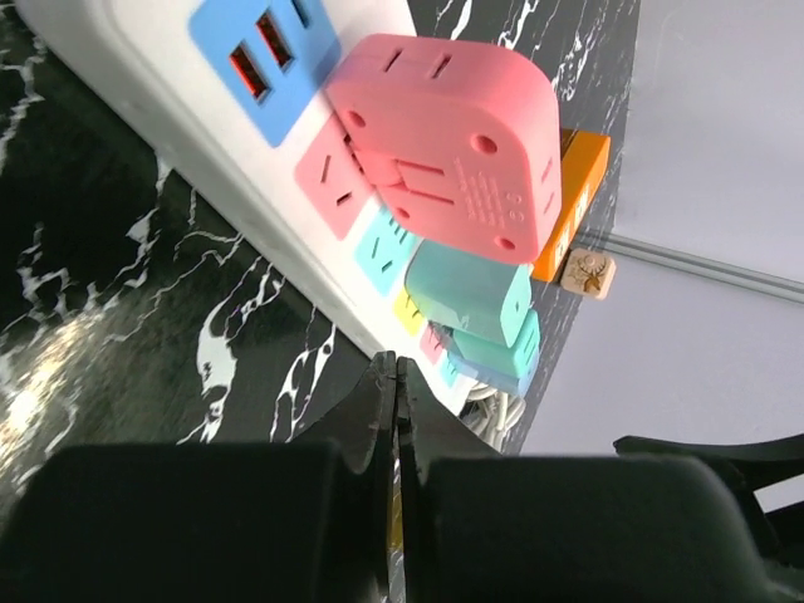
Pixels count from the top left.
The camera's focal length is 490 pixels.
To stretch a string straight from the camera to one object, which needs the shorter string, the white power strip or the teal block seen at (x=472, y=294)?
the white power strip
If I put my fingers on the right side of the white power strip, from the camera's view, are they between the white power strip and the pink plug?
yes
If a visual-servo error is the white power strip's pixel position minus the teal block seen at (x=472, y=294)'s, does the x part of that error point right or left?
left
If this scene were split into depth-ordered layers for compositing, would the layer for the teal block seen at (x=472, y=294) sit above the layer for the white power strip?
no
